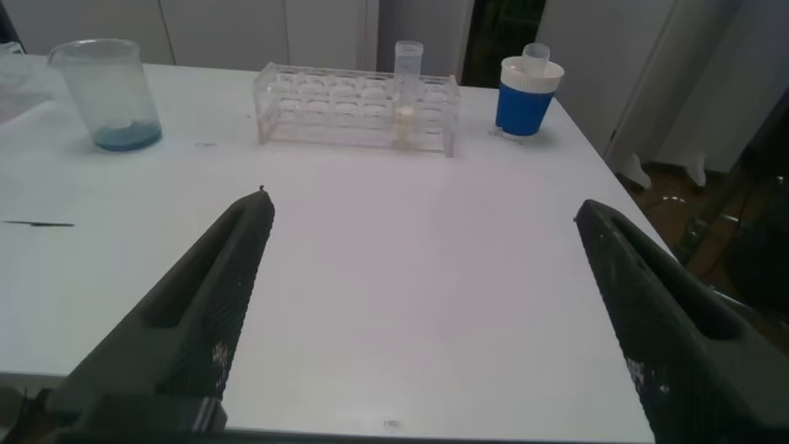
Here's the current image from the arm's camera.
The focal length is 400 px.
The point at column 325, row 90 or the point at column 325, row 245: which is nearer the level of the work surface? point at column 325, row 245
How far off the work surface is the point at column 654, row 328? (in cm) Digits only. 18.2
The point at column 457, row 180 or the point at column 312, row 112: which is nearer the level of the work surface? point at column 457, row 180
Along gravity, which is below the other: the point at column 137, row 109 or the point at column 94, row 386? point at column 137, row 109
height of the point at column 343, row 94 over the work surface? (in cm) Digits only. 4.5
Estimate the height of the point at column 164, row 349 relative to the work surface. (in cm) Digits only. 18.5
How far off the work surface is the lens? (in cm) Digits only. 24.9
